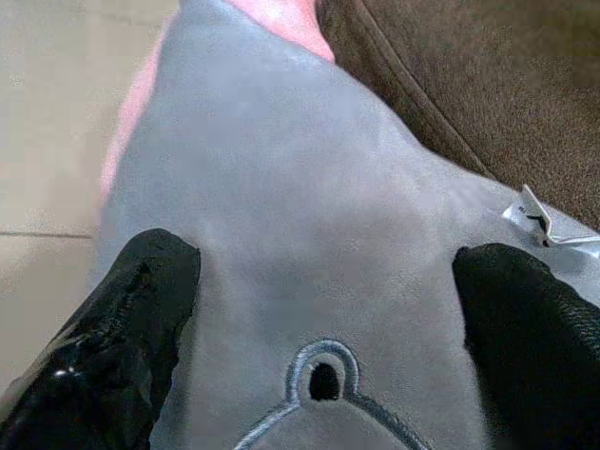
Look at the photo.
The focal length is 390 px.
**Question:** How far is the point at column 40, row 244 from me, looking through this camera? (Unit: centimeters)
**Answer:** 46cm

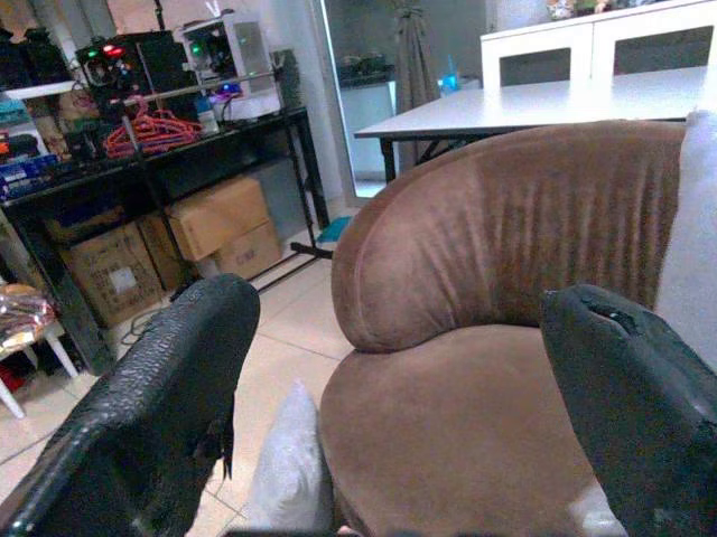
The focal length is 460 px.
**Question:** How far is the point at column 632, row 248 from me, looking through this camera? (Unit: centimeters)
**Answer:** 78cm

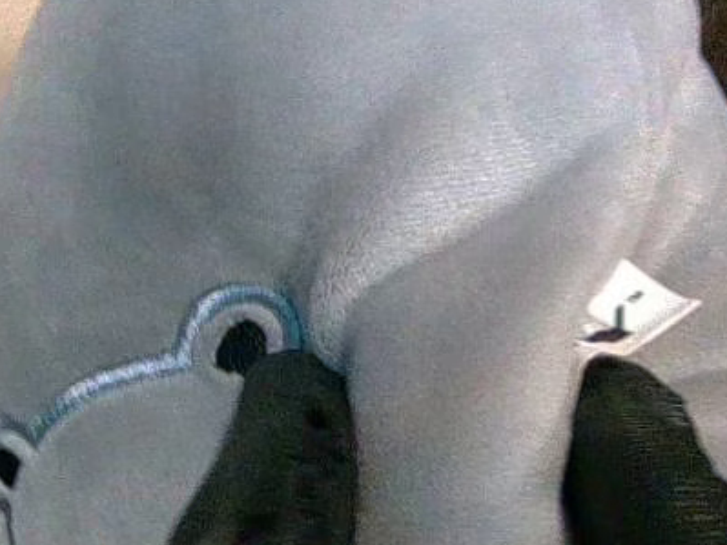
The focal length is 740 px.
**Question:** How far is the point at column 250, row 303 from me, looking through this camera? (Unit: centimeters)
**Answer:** 11cm

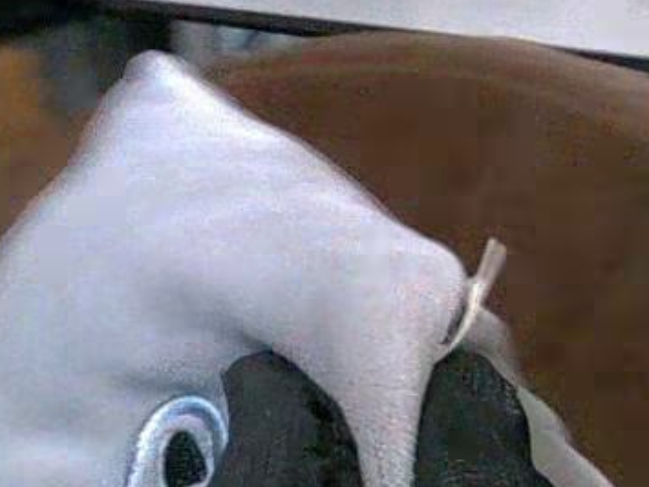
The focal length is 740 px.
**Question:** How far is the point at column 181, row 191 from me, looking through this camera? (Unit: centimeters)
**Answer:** 13cm

